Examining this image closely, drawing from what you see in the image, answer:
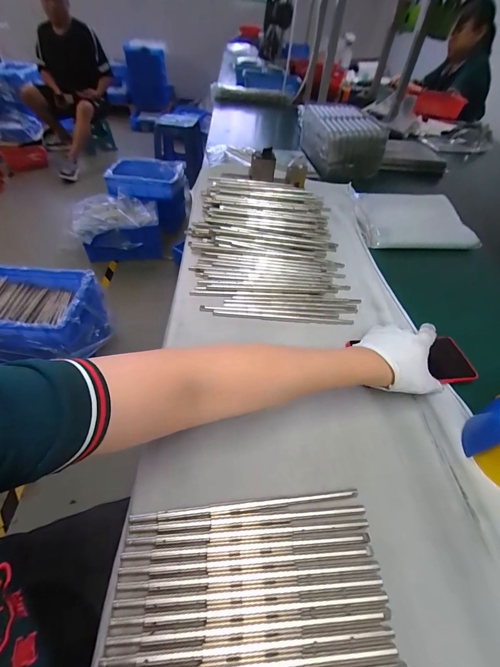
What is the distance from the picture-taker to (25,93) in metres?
1.937

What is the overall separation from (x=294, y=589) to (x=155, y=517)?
131 millimetres

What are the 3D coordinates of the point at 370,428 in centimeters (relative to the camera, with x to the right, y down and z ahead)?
(13.5, 10.7, 34.5)

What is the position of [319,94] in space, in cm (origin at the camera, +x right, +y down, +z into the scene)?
(28.8, -98.6, 126.4)

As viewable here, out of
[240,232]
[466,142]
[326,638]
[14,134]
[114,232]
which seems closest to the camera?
[326,638]

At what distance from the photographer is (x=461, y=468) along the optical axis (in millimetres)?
335

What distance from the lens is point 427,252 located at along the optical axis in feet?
2.118

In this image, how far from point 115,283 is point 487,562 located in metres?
1.861

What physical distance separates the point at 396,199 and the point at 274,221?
29.3cm

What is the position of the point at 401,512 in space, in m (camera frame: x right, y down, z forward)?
(0.149, 0.176, 0.302)

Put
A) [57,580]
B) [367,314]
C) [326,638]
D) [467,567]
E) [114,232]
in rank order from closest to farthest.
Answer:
[326,638], [467,567], [57,580], [367,314], [114,232]

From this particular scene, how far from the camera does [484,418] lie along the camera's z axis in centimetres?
34.8

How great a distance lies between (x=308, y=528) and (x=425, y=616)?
0.351ft

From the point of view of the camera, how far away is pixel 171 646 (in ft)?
0.721

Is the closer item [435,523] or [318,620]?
[318,620]

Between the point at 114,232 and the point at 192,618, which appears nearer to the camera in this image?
the point at 192,618

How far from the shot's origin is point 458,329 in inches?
36.42

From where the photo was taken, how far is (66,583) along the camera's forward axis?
339 millimetres

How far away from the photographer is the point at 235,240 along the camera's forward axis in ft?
1.843

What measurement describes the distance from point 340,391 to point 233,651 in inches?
9.41

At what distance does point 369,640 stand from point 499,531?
0.166 metres

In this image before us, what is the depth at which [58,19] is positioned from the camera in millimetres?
1658

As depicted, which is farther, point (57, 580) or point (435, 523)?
point (57, 580)
